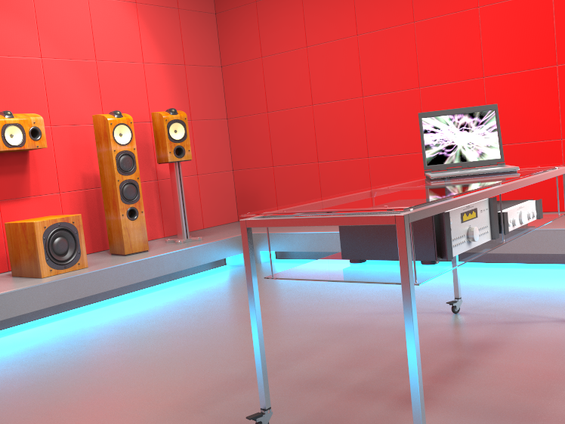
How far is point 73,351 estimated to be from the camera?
328 centimetres

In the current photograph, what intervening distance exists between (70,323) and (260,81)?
3.14 metres

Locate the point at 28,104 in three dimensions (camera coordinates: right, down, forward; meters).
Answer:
(-1.84, -0.78, 4.76)

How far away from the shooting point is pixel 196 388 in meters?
2.56

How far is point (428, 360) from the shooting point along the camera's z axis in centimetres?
264

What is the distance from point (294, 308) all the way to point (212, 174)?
2.81 metres

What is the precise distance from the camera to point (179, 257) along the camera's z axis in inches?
190

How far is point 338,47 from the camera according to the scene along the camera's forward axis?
5657 mm

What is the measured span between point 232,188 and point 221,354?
3.63 metres

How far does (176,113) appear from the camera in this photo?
5191mm

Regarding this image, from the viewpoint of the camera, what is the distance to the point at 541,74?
4747 mm

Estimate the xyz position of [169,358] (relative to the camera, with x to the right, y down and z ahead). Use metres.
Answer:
(-0.51, 0.66, 2.99)

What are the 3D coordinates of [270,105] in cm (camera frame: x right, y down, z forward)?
(-12, -98, 616)

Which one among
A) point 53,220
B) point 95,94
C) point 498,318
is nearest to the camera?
point 498,318

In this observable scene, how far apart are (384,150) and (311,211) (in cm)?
372

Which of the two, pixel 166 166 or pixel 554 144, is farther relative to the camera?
pixel 166 166

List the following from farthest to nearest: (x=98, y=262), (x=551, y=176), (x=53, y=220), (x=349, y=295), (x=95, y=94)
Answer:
(x=95, y=94) → (x=98, y=262) → (x=53, y=220) → (x=349, y=295) → (x=551, y=176)

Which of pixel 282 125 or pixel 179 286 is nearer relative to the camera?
pixel 179 286

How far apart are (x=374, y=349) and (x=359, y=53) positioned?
3.30 m

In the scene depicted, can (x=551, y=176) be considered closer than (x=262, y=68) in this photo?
Yes

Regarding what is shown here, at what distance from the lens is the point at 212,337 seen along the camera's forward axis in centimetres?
329

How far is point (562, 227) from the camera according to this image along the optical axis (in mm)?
4034

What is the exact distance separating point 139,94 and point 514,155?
300 cm
